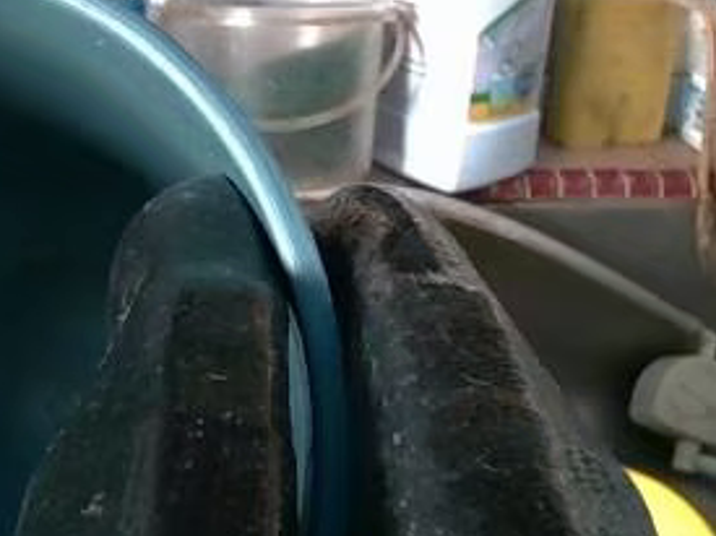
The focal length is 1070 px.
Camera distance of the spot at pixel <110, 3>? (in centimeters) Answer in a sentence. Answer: The camera is separated from the spot at pixel <110, 3> by 7.1 centimeters.
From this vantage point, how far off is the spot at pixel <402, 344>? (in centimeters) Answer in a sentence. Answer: In this image, the depth of the spot at pixel <402, 344> is roughly 6.2 centimeters.
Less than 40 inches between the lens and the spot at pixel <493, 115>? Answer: yes
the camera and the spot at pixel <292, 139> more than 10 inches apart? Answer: yes
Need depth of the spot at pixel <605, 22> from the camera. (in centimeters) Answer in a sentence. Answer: In this image, the depth of the spot at pixel <605, 22> is roughly 59.7 centimeters.
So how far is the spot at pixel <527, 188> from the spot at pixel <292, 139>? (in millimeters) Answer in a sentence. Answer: The distance separating the spot at pixel <527, 188> and the spot at pixel <292, 139> is roughly 151 millimeters.
